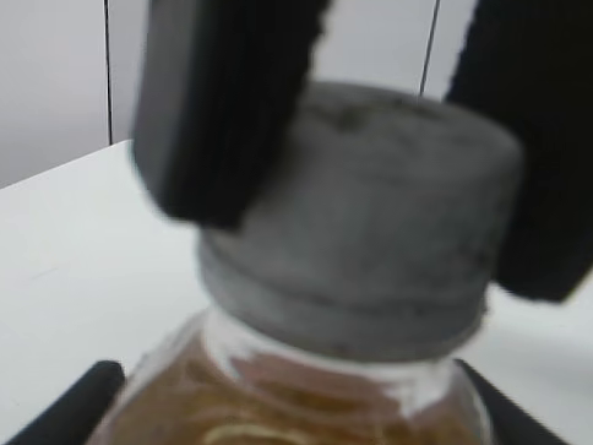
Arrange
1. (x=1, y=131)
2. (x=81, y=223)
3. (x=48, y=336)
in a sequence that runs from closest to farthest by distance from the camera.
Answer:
(x=48, y=336), (x=81, y=223), (x=1, y=131)

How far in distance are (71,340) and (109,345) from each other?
2.2 centimetres

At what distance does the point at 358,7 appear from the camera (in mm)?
600

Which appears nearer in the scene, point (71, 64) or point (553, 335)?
point (553, 335)

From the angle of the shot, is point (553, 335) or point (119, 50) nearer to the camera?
point (553, 335)

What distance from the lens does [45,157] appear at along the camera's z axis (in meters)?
0.684

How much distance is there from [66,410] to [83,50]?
2.186 feet

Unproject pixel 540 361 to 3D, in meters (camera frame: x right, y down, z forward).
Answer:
(0.146, 0.083, 0.371)

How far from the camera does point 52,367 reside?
1.031ft

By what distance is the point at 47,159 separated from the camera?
0.687 meters

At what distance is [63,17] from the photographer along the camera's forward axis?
0.648 meters

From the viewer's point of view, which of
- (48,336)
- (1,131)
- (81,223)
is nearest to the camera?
(48,336)

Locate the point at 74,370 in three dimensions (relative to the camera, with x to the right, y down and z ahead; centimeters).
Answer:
(-11.8, 7.9, 31.4)

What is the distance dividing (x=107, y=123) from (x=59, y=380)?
0.506 m

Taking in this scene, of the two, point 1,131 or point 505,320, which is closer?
point 505,320

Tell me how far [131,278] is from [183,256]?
4.9 centimetres

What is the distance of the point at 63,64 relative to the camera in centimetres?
66.7

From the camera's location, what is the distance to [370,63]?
616mm

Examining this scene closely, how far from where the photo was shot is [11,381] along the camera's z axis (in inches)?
11.80

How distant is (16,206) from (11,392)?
24.1 cm

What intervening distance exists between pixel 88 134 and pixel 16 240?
32.0cm

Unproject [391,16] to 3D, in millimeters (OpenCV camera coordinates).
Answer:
(91, -198, 592)

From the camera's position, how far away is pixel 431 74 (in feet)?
1.965
